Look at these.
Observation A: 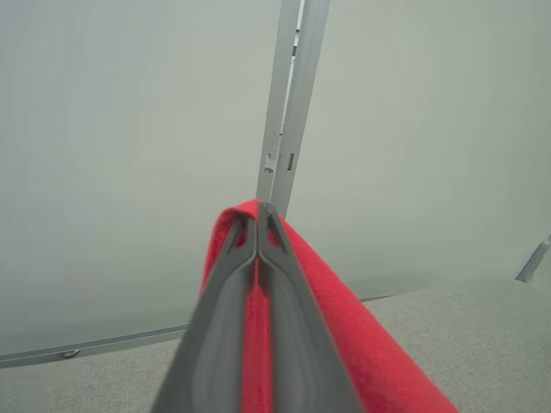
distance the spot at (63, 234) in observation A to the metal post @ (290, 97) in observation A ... 45.4 cm.
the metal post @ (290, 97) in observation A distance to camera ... 47.9 cm.
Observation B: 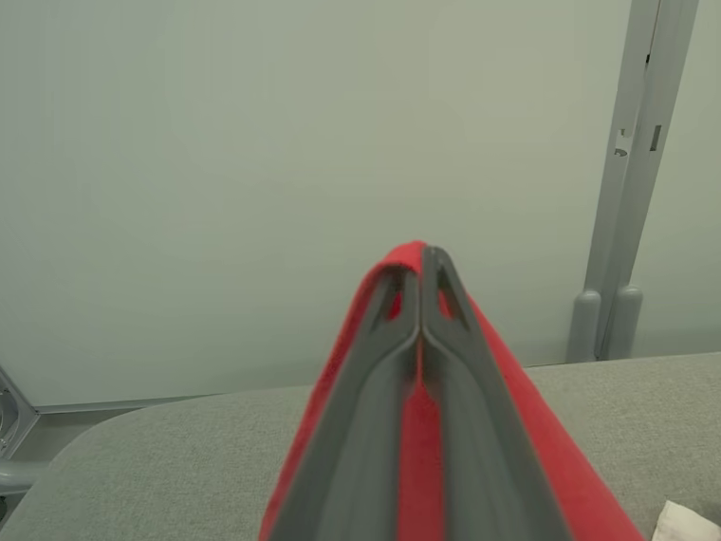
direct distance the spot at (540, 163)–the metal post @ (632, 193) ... 14.2 cm.
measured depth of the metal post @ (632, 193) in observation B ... 59.1 cm.
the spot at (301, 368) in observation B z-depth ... 79.8 cm.
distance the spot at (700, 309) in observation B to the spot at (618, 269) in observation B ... 18.1 cm.
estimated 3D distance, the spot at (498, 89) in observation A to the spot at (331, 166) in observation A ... 40.2 cm.
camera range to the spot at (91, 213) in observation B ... 63.7 cm.
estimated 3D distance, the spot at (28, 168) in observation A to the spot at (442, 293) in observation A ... 69.8 cm.
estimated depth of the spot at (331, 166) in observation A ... 57.8 cm.
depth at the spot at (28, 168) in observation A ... 37.7 cm.
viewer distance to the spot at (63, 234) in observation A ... 44.3 cm.
